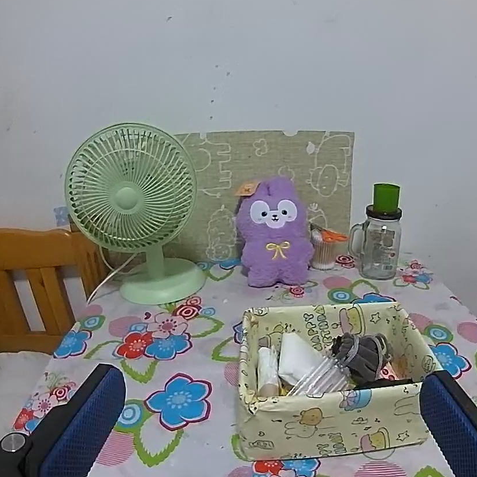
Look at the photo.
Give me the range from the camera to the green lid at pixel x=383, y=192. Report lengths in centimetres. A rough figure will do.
approximately 64 centimetres

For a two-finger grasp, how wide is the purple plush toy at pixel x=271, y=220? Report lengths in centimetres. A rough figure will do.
approximately 13 centimetres

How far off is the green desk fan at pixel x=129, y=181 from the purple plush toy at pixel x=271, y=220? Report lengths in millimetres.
approximately 282 millimetres

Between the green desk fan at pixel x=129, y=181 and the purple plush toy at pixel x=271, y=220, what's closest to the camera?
the green desk fan

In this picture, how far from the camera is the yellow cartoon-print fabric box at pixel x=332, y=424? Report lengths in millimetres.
approximately 296 millimetres

